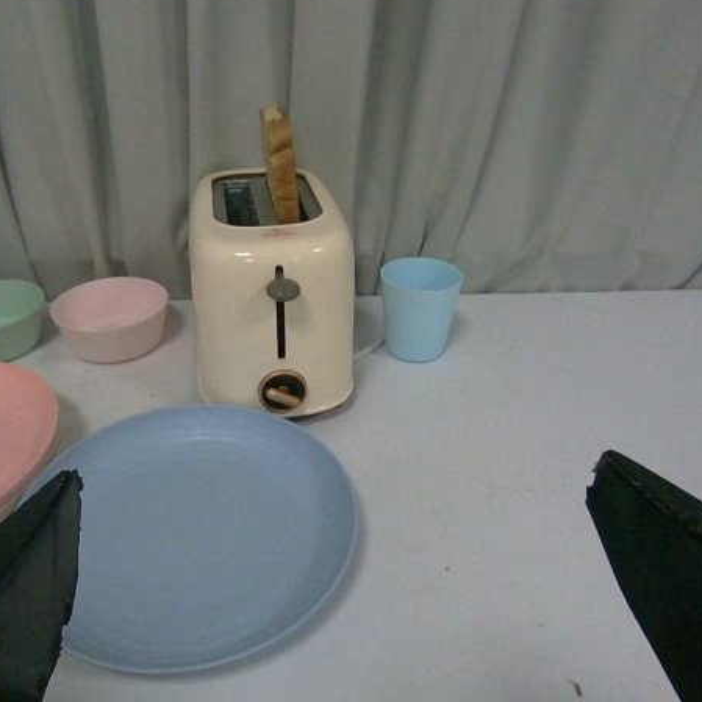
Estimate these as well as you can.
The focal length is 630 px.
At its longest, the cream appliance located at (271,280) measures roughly 0.176 m.
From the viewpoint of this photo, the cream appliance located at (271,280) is 0.441 m away.
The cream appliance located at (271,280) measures 0.124 m across.
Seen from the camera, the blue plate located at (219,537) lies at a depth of 0.414 m.
